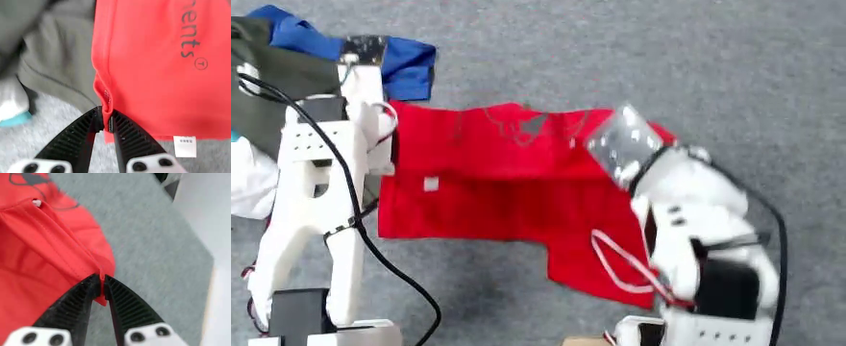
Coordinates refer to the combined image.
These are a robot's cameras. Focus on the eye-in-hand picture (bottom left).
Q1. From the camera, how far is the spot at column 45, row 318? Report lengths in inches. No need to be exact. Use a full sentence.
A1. Looking through the camera, the spot at column 45, row 318 is about 3 inches away.

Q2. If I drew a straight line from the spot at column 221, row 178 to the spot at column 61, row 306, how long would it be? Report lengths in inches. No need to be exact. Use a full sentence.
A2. distance from the spot at column 221, row 178 to the spot at column 61, row 306 is roughly 34 inches

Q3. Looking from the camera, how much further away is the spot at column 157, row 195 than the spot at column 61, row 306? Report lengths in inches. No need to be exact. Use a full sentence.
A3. The range offset of the spot at column 157, row 195 beyond the spot at column 61, row 306 is 13 inches.

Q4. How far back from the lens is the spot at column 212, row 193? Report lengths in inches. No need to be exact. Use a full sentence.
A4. Relative to the camera, the spot at column 212, row 193 sits at a depth of 27 inches.

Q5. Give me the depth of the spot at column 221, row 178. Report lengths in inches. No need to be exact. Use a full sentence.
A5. The distance from the camera to the spot at column 221, row 178 is 27 inches.

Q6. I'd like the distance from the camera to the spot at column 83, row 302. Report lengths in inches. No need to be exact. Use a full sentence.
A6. The spot at column 83, row 302 sits 4 inches from the camera.

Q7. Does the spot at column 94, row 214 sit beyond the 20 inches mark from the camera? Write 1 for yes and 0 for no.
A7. 0

